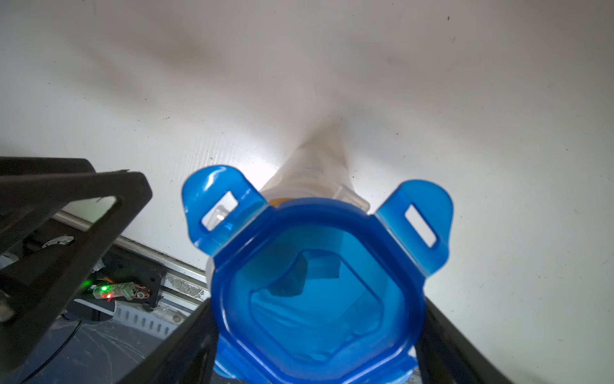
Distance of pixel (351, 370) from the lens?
8.6 cm.
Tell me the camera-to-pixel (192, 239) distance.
8.5 cm.
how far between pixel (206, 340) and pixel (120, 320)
30.8 cm.
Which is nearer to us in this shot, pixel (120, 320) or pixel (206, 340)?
Pixel (206, 340).
